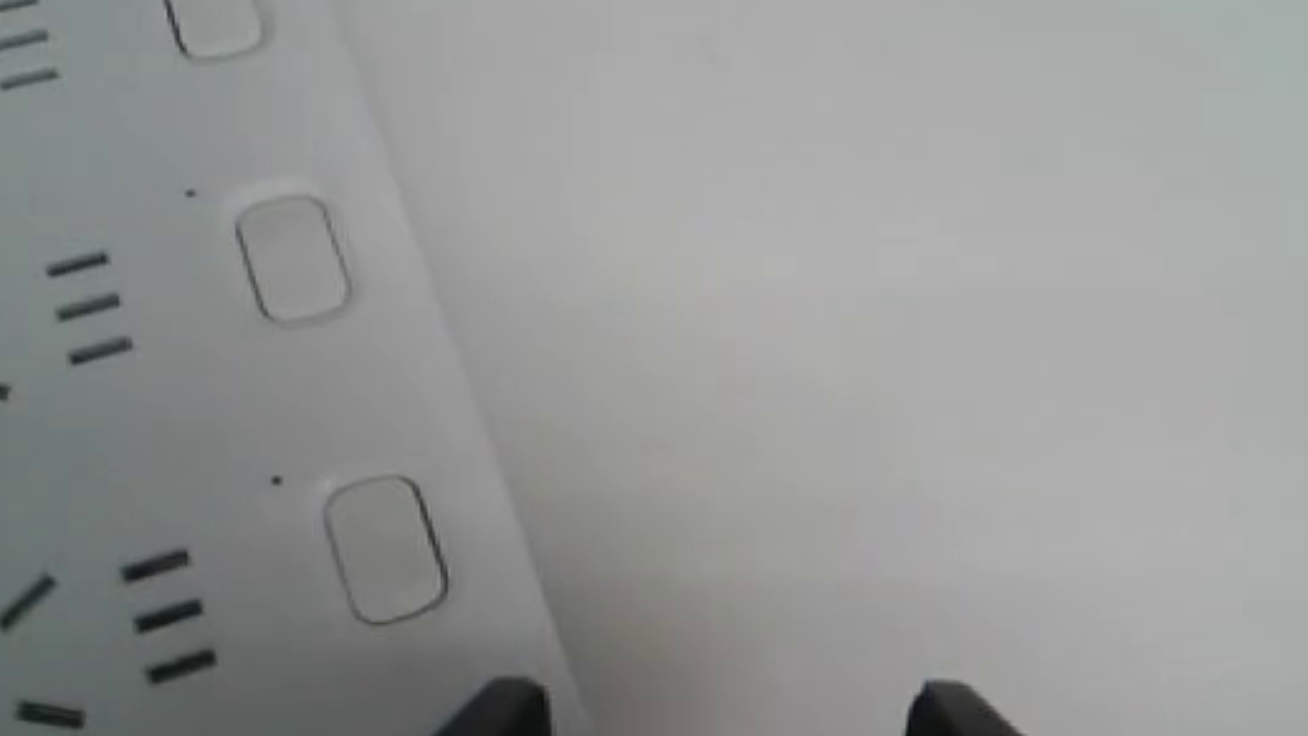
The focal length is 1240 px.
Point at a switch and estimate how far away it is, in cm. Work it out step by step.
Location: (388, 552)
Endpoints: (363, 480), (407, 615)
Span in pixels = sqrt((407 - 363)^2 + (615 - 480)^2) = 142 px
Actual span: about 1.7 cm
Depth = focal length * actual span / span in pixels = 1240 * 1.7 / 142 = 14.8 cm
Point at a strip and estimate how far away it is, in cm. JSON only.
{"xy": [44, 588], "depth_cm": 13.8}
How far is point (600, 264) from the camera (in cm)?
19.9
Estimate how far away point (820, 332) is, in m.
0.200
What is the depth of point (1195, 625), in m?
0.192
